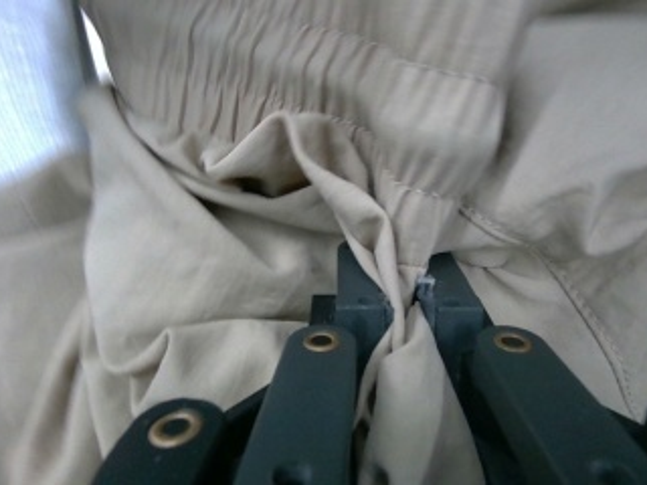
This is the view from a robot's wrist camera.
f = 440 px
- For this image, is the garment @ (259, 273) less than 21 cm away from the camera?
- Yes.
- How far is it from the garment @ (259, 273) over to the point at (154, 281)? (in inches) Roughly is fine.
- About 1 in.
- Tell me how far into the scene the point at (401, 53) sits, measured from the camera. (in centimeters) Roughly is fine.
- About 8 cm.
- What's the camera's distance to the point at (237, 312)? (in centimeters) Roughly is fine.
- About 10 cm.
